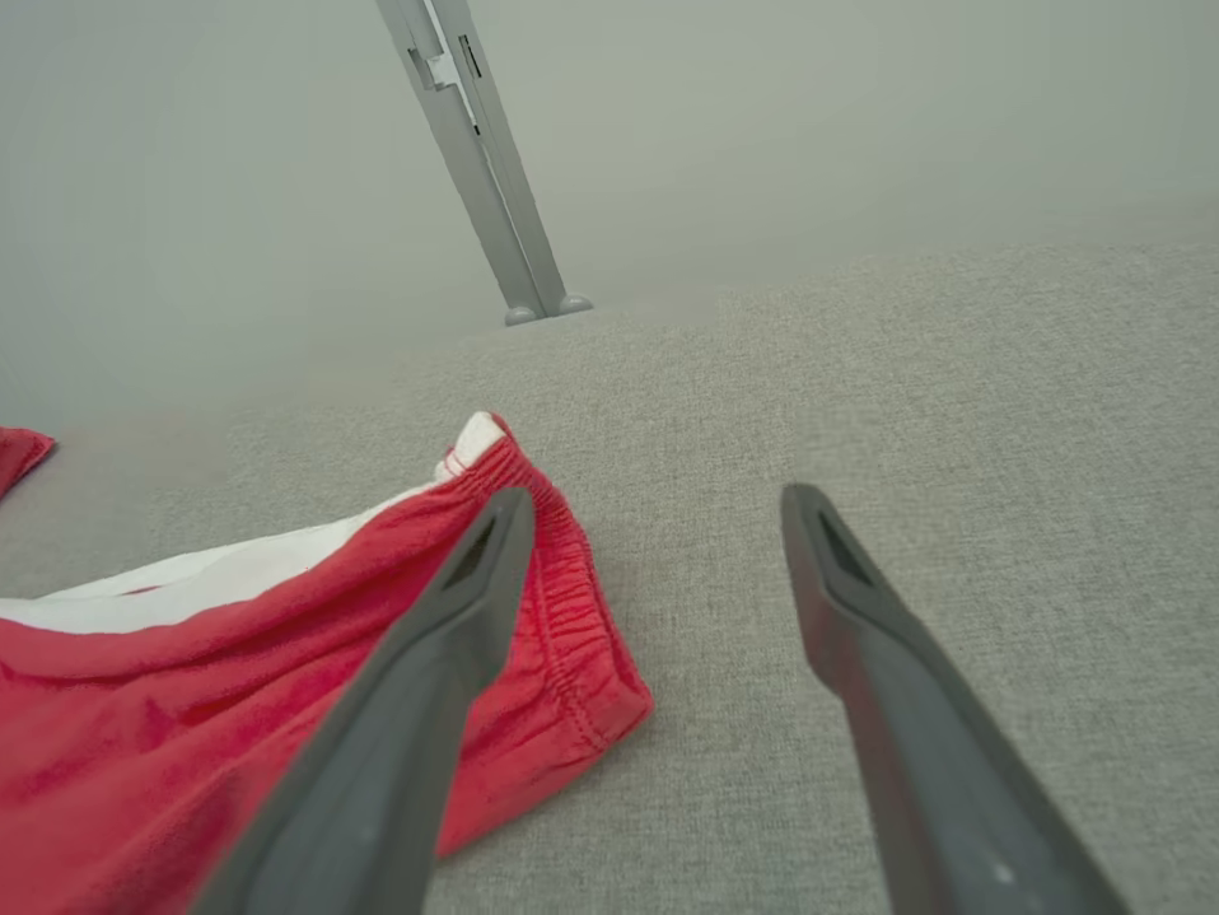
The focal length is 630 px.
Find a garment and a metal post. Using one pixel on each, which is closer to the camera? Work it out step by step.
Garment: at (76, 728), depth: about 20.2 cm
Metal post: at (484, 136), depth: about 60.8 cm
Comparison: 20.2 < 60.8
Answer: garment
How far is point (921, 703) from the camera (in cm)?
6.9
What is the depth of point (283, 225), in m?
0.677
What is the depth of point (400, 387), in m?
0.371
